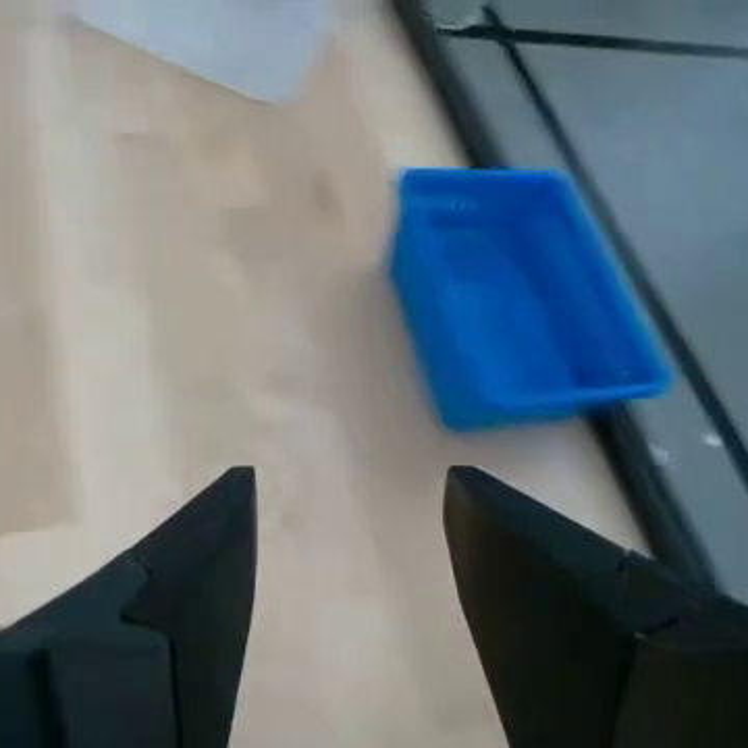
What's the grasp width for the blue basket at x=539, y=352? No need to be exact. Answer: 120 millimeters
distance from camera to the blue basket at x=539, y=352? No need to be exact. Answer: 409 millimeters
